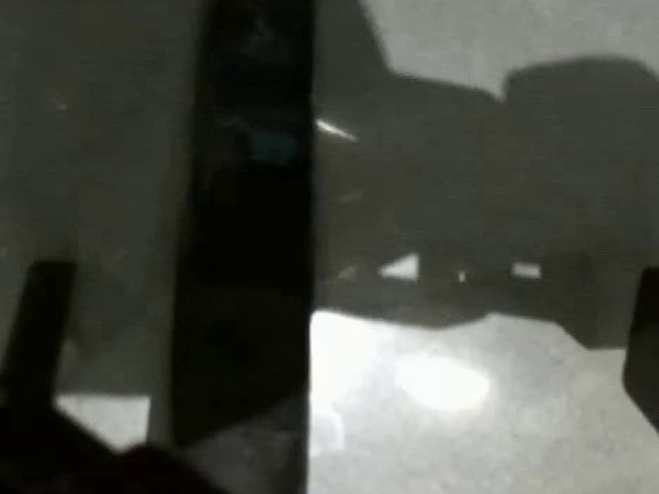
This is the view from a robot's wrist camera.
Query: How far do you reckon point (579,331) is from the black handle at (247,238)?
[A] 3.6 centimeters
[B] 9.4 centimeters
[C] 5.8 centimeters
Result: [C] 5.8 centimeters
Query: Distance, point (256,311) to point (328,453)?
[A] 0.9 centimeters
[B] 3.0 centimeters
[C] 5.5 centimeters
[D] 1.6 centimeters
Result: [B] 3.0 centimeters
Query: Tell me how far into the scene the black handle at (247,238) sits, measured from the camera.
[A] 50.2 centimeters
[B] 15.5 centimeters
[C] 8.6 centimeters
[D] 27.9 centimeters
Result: [B] 15.5 centimeters
